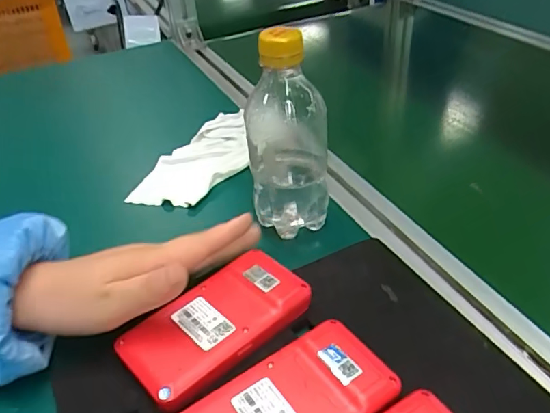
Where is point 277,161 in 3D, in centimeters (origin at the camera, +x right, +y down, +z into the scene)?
(0.2, -3.8, 41.9)

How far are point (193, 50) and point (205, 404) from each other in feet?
2.31

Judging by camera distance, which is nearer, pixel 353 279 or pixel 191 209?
pixel 353 279

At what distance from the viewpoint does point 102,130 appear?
0.85 metres

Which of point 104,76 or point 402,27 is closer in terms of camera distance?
point 104,76

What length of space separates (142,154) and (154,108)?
10.6 centimetres

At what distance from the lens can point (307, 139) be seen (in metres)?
0.40

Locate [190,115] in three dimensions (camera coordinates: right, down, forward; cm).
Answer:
(-13.8, -15.0, 81.6)

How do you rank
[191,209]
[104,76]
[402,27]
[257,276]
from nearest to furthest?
1. [257,276]
2. [191,209]
3. [104,76]
4. [402,27]

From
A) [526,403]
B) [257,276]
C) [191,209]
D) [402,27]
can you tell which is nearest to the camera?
[526,403]

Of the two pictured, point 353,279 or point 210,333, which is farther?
point 353,279

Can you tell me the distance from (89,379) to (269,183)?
7.94 inches

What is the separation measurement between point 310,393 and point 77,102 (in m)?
0.70

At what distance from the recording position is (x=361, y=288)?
346mm

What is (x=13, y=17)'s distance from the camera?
2278 mm

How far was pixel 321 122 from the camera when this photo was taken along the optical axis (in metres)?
0.40

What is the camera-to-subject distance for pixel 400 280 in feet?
1.19

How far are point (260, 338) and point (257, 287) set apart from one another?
36 mm

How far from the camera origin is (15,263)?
29.3 centimetres

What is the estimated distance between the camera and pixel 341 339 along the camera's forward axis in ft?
0.96

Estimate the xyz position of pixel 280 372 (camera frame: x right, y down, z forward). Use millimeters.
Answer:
(3, 94, 281)

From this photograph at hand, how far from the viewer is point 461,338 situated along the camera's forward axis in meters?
0.31
